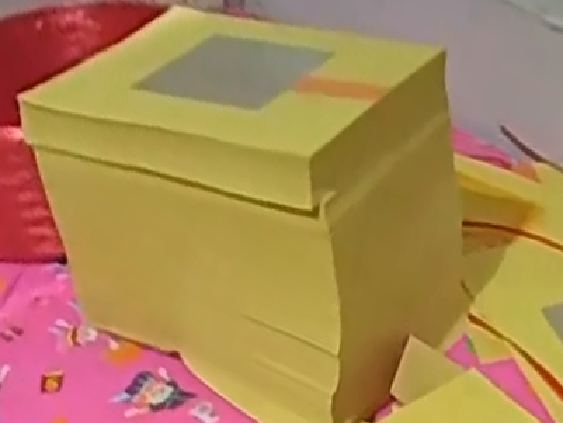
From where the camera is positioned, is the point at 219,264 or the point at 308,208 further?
the point at 219,264

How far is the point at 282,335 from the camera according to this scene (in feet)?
2.03

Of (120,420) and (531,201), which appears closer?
(120,420)

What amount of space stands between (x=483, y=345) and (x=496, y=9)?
368 millimetres

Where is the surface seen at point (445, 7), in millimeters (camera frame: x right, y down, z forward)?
(164, -204, 1014)

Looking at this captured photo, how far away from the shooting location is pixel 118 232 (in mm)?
671

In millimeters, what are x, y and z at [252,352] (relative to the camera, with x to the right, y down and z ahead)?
(-18, 88, 639)

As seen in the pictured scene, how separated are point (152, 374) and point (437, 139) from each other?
255mm

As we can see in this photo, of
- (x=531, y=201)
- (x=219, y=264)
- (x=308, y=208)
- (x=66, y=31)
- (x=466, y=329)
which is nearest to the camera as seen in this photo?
(x=308, y=208)

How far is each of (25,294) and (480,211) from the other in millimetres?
364

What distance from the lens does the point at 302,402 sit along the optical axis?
0.63 meters

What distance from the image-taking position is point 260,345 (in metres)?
0.63

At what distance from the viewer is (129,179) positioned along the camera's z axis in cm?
64.1

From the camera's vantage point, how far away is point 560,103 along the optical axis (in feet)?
2.71

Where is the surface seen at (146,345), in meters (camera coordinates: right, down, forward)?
(-0.096, 0.095, 0.732)

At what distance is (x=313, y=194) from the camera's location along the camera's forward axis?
0.57 metres

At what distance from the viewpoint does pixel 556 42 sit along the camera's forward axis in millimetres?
873

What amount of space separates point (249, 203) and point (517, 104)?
0.37 metres

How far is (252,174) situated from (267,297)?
79mm

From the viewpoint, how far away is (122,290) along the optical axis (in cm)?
70.0

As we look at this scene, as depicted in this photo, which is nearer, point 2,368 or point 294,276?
point 294,276

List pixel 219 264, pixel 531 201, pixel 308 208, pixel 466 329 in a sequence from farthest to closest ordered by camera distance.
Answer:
pixel 531 201
pixel 466 329
pixel 219 264
pixel 308 208

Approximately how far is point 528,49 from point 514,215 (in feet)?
0.69
